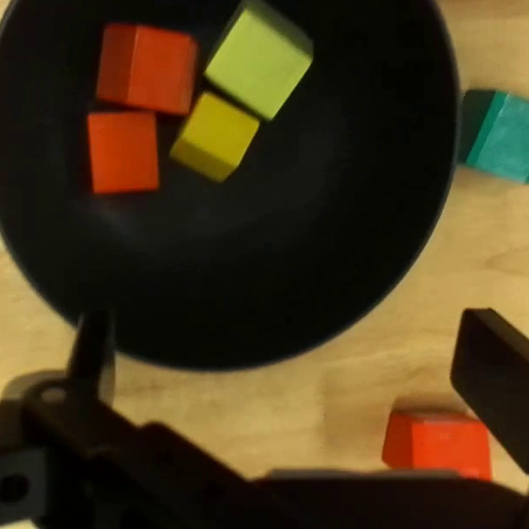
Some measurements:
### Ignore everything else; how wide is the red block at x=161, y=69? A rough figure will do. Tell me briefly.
4 cm or so.

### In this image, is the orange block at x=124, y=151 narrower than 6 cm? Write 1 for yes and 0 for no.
1

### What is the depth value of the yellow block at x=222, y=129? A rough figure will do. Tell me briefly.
Roughly 26 cm.

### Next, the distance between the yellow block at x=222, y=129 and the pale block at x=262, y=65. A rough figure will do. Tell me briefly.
roughly 3 cm

